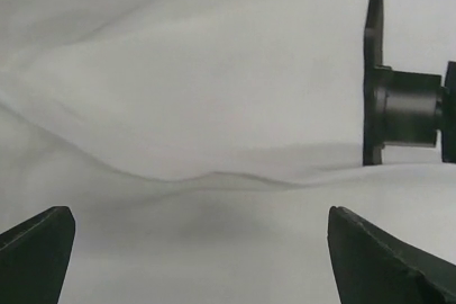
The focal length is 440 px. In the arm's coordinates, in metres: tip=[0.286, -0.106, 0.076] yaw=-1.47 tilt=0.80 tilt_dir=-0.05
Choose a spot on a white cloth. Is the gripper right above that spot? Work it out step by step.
White cloth: at (199, 278)
Spot straight below the gripper: (183, 187)
Gap right in the image ≈ 0.008 m
Gap up in the image ≈ -0.046 m
Image right, in the arm's axes = (cos(yaw), sin(yaw)) = (cos(-1.47), sin(-1.47)) = (0.101, -0.995)
Image up, in the arm's axes = (-sin(yaw), cos(yaw)) = (0.995, 0.101)
Move = gap right × image right + gap up × image up = 0.008 × (0.101, -0.995) + (-0.046) × (0.995, 0.101) = (-0.045, -0.013) m
Goal = tip + move = (0.286, -0.106) + (-0.045, -0.013) = (0.241, -0.119) m
Length of the move = √((-0.045)² + (-0.013)²) = 0.047 m
Lined up (within 0.02 m)? 0.047 ≥ 0.02, so no
